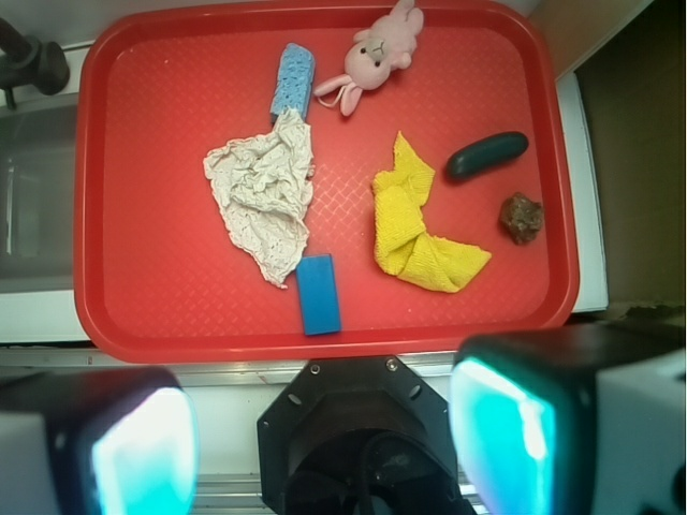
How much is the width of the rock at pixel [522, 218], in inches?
1.3 in
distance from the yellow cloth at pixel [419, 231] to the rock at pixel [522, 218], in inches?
3.2 in
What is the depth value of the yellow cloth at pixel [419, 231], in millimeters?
273 mm
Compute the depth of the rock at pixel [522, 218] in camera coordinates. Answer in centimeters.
27.0 cm
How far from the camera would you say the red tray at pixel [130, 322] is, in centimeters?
29.5 cm
